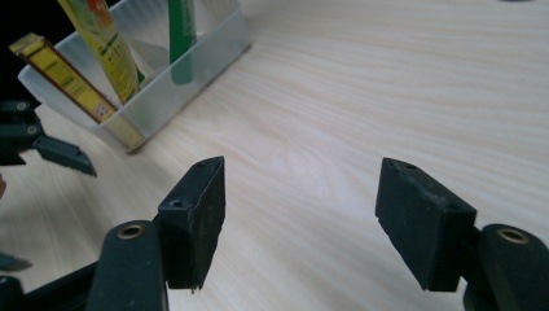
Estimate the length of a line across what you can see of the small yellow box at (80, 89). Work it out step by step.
Physical span ~ 2.7 cm
Edge pixels: (67, 103), (89, 81)
Apparent span = sqrt((89 - 67)**2 + (103 - 81)**2) = 31 px
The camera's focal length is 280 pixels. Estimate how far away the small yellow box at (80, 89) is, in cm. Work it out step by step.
Depth = focal length * physical span / apparent span = 280 * 2.7 / 31 = 24.4 cm
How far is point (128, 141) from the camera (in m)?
0.29
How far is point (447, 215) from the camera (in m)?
0.07
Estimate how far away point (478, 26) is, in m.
0.25
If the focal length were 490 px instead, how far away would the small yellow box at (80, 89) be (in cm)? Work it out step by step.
Depth = focal length * physical span / apparent span = 490 * 2.7 / 31 = 42.7 cm
